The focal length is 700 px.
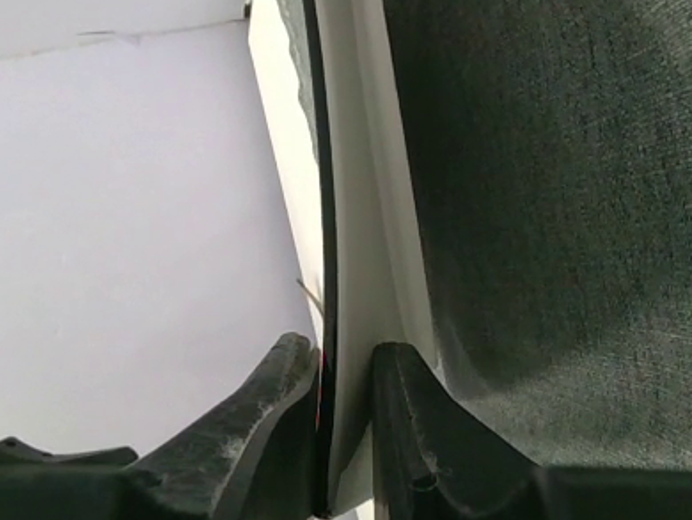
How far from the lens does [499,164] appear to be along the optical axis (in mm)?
221

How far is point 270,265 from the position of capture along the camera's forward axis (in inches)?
33.43

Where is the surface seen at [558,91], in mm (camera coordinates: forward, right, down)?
(177, 54, -43)

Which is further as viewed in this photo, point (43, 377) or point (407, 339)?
point (43, 377)

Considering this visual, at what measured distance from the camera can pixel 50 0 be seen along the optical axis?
68.7 cm

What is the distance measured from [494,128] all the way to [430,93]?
0.055 metres

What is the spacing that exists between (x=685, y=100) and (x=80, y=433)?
0.799 m

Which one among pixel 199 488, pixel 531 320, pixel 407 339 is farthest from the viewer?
pixel 531 320

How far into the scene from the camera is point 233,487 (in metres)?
0.070

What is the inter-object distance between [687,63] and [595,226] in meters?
0.052

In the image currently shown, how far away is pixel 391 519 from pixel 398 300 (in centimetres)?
6.8

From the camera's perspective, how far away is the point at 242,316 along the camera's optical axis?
840 mm

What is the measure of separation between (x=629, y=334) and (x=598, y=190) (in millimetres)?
36

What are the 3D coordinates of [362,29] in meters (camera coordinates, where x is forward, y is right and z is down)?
(0.152, 0.004, -0.050)

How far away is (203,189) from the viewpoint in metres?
0.839

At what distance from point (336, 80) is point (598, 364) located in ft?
0.342

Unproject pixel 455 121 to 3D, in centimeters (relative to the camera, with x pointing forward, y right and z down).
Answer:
(24.8, 3.9, -4.9)

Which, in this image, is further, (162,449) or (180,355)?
(180,355)

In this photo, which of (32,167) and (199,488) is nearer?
(199,488)

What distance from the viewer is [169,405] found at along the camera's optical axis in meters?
0.820

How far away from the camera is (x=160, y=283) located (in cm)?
82.5

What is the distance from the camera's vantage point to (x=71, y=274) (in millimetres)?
807

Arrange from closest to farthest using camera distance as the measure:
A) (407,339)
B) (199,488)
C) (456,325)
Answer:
(199,488)
(407,339)
(456,325)
